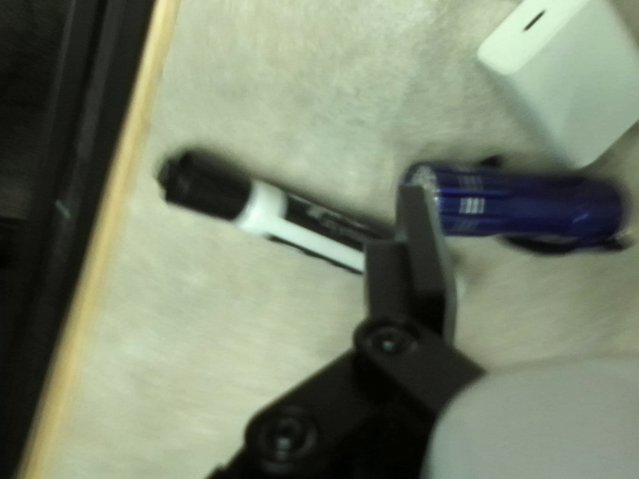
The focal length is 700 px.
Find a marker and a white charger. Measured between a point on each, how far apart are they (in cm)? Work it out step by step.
Marker: at (207, 187), depth ≈ 20.7 cm
White charger: at (565, 59), depth ≈ 21.7 cm
Difference across the image ≈ 11.6 cm
Depth difference = 21.7 - 20.7 = 1.0 cm
Straight-line distance = √(difference across the image² + depth difference²) = √(11.6² + 1.0²) = 11.6 cm
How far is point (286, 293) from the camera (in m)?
0.255
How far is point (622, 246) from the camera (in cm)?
28.5
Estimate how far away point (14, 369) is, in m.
0.236
